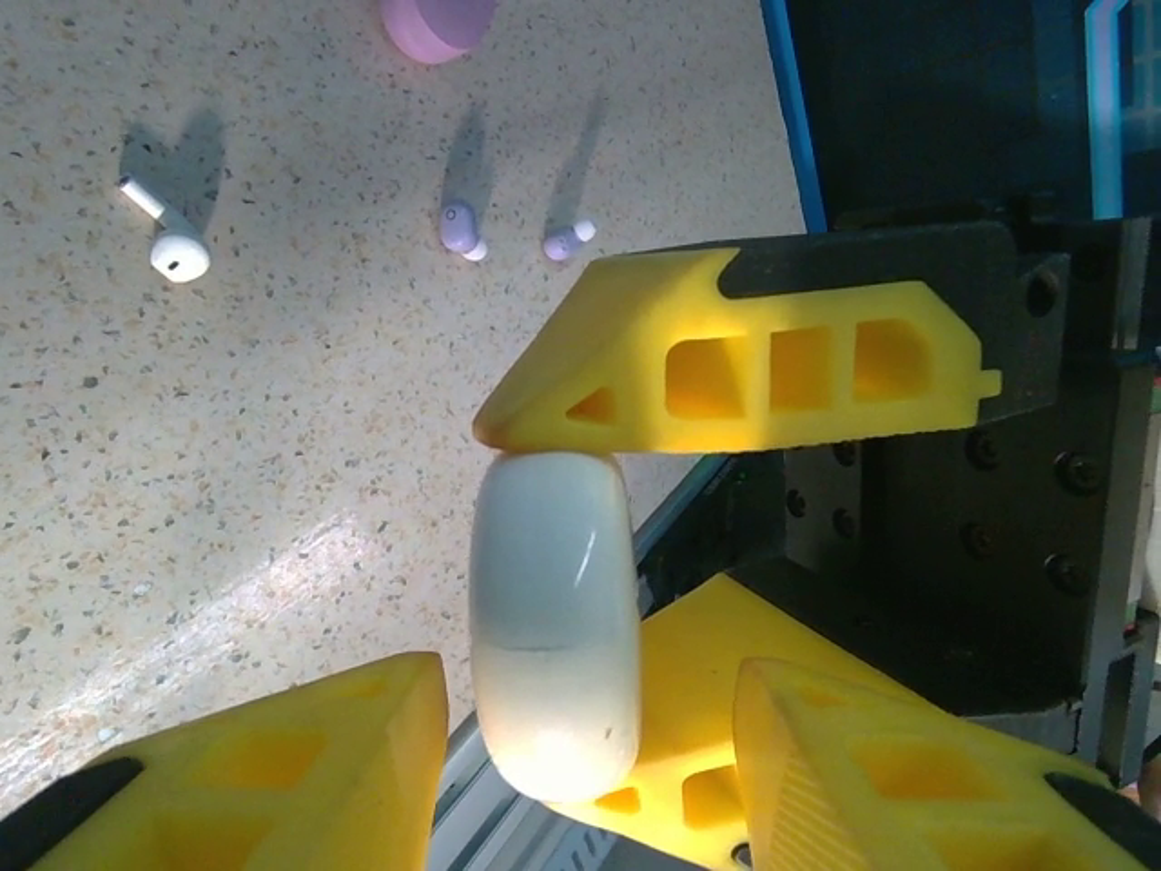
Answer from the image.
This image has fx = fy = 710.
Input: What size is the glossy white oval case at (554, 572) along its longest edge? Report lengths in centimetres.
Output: about 4 centimeters
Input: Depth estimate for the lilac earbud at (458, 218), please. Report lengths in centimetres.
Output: about 29 centimeters
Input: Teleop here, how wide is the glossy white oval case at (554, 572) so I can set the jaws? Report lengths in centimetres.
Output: about 2 centimeters
